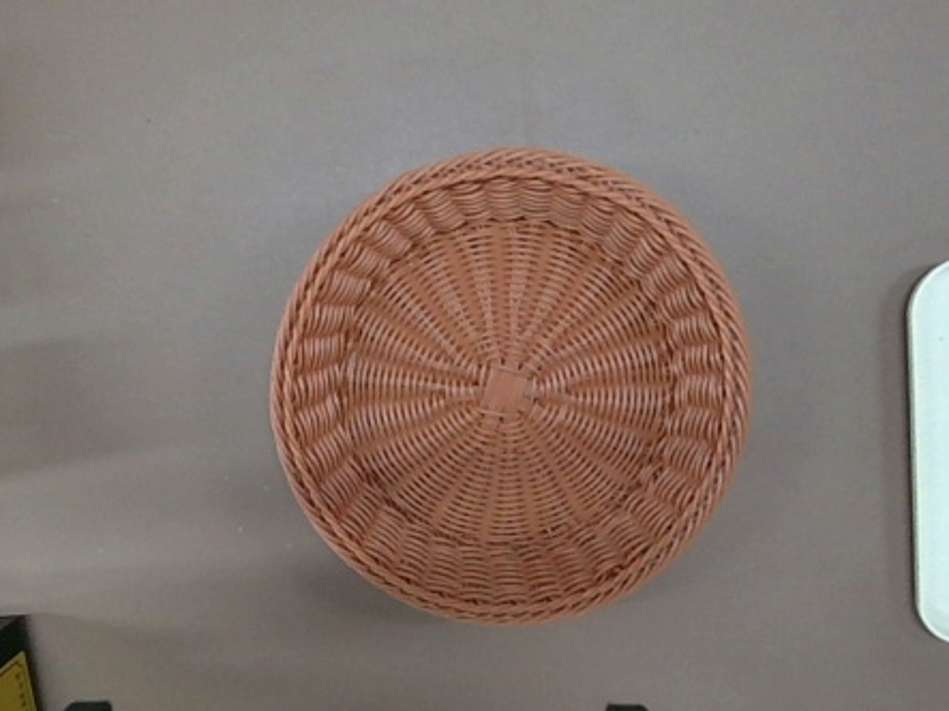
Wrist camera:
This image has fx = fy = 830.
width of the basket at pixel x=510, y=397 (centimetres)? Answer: about 28.9 centimetres
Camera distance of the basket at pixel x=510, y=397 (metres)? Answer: about 0.551 metres
